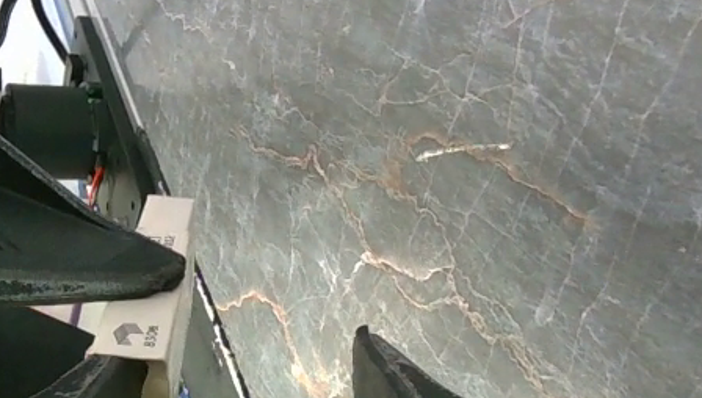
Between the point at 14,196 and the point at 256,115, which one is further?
the point at 256,115

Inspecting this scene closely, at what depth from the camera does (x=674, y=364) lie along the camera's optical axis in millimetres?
139

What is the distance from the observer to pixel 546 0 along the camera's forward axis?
16.5 cm

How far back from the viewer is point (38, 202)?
156mm

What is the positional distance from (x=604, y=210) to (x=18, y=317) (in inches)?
5.87

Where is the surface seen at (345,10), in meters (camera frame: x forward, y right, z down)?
(0.228, -0.003, -0.061)

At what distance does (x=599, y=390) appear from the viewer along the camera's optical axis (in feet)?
0.497

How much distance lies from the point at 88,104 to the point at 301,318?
26.1 centimetres

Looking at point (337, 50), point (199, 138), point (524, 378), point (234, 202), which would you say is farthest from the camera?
point (199, 138)

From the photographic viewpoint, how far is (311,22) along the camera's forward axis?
24.6 centimetres

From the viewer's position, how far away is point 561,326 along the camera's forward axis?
0.160 m

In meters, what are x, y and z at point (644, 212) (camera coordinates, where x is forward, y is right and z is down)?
(0.145, 0.058, 0.003)

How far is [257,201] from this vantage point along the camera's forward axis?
281mm

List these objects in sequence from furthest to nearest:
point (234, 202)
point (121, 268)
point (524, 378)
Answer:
point (234, 202) → point (524, 378) → point (121, 268)

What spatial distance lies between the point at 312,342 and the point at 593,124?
131 millimetres

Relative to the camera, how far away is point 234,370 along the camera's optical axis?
0.303 m

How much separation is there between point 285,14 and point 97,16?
277 mm

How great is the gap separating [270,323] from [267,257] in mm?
27

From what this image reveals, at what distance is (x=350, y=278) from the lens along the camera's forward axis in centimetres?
22.8

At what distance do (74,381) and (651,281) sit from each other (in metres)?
0.112

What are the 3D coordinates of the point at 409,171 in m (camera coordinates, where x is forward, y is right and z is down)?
(0.203, 0.016, -0.007)

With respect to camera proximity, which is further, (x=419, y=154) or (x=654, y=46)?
(x=419, y=154)

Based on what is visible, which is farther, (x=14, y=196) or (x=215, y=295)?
(x=215, y=295)
